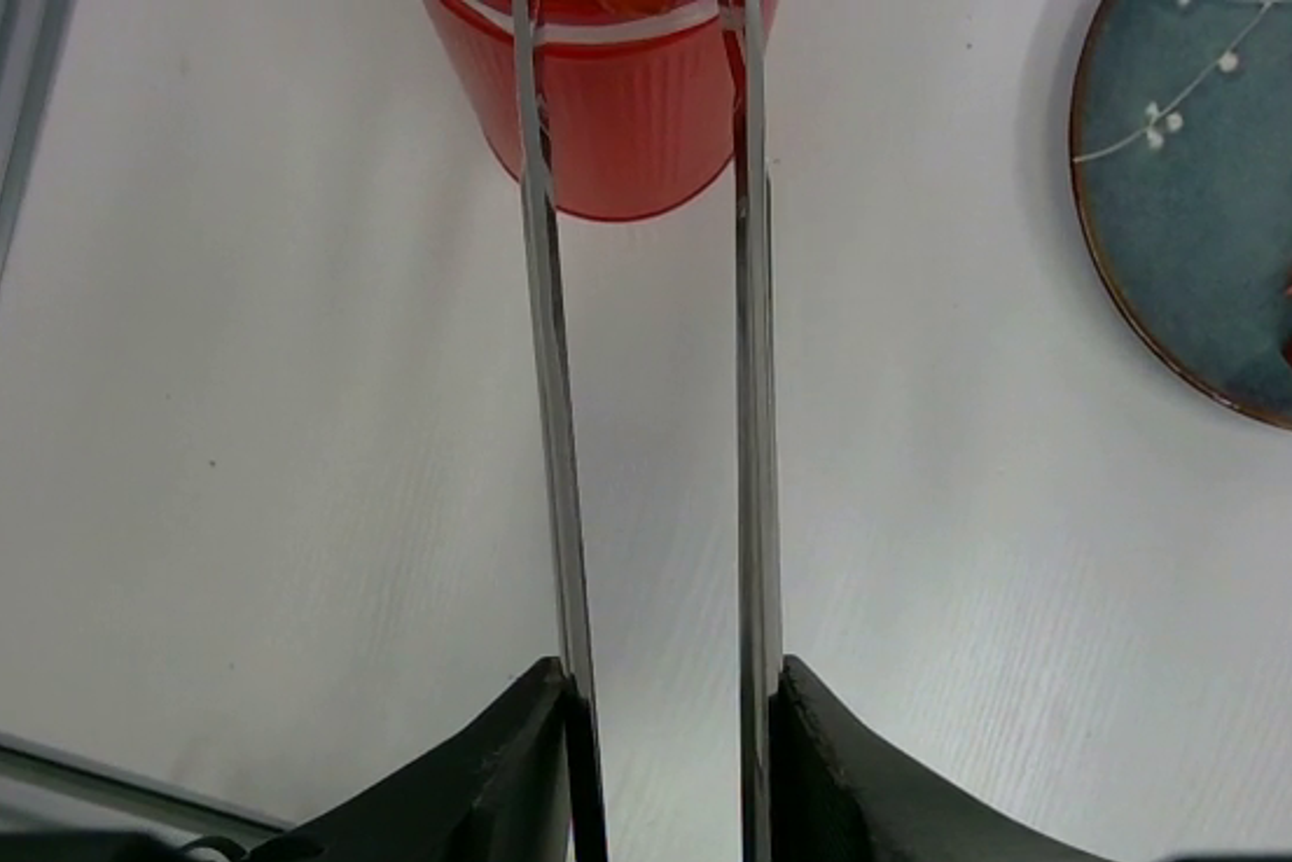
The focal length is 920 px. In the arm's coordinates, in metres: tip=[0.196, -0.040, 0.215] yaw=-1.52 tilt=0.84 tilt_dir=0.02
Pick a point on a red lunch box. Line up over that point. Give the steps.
Red lunch box: at (634, 129)
Spot straight below the gripper: (659, 593)
Offset right in the image ≈ -0.007 m
Offset up in the image ≈ 0.140 m
Image right, in the arm's axes = (cos(yaw), sin(yaw)) = (cos(-1.52), sin(-1.52)) = (0.051, -0.999)
Image up, in the arm's axes = (-sin(yaw), cos(yaw)) = (0.999, 0.051)
Move = offset right × image right + offset up × image up = -0.007 × (0.051, -0.999) + 0.140 × (0.999, 0.051) = (0.140, 0.014) m
Target = tip + move = (0.196, -0.040) + (0.140, 0.014) = (0.336, -0.026) m
Distance to move = √(0.140² + 0.014²) = 0.141 m
Lined up to begin with (within 0.02 m)? 0.141 ≥ 0.02, so no
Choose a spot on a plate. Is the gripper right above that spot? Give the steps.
Plate: at (1190, 258)
Spot straight below the gripper: (659, 593)
Offset right in the image ≈ 0.196 m
Offset up in the image ≈ 0.123 m
Image right, in the arm's axes = (cos(yaw), sin(yaw)) = (cos(-1.52), sin(-1.52)) = (0.051, -0.999)
Image up, in the arm's axes = (-sin(yaw), cos(yaw)) = (0.999, 0.051)
Move = offset right × image right + offset up × image up = 0.196 × (0.051, -0.999) + 0.123 × (0.999, 0.051) = (0.133, -0.190) m
Target = tip + move = (0.196, -0.040) + (0.133, -0.190) = (0.329, -0.230) m
Distance to move = √(0.133² + (-0.190)²) = 0.232 m
Lined up (within 0.02 m)? 0.232 ≥ 0.02, so no
